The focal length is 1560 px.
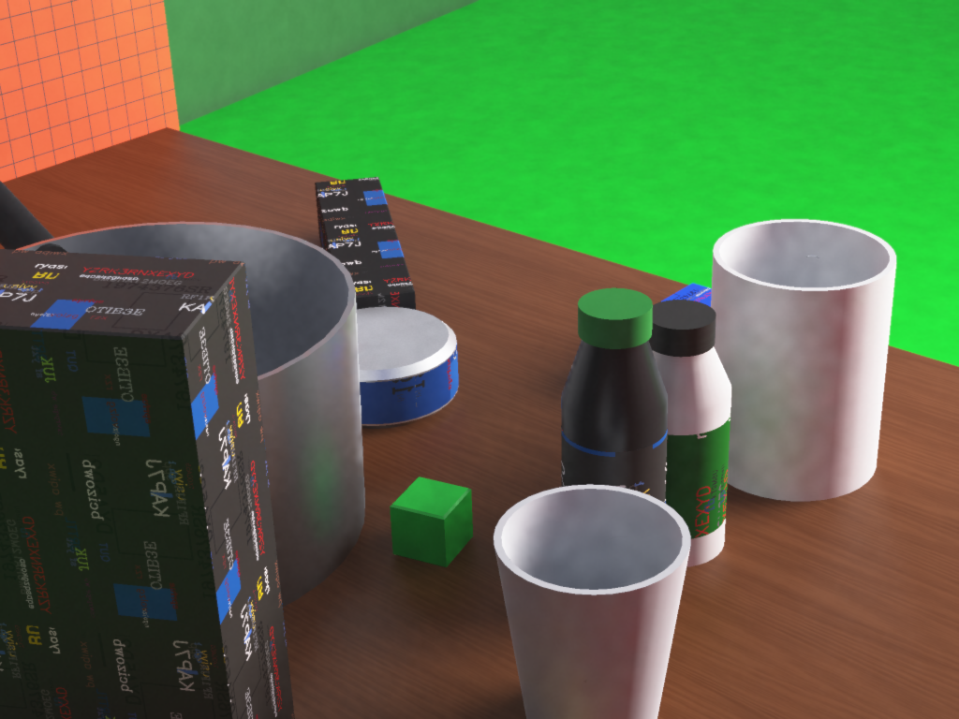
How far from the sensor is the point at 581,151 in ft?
12.348

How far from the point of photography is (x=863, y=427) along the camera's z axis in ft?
2.442

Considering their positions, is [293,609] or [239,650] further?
[293,609]

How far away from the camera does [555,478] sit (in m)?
0.777

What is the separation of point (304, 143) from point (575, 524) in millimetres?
3350

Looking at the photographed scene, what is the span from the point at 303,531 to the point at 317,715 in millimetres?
91

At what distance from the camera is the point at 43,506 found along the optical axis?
507 mm

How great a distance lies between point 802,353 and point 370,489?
0.723 ft

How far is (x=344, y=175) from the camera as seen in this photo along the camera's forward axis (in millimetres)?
3666

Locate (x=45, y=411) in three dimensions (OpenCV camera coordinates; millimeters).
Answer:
(-136, 16, 490)

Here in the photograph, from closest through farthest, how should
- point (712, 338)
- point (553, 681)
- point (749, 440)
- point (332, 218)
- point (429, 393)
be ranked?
point (553, 681) < point (712, 338) < point (749, 440) < point (429, 393) < point (332, 218)

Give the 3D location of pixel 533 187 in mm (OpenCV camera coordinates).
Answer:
(123, -391, 3557)

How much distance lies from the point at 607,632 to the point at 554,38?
422.1 centimetres

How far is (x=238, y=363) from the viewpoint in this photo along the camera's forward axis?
1.697 ft

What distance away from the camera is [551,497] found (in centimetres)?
60.6

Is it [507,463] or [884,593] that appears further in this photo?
[507,463]

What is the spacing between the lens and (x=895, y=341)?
281.8 centimetres
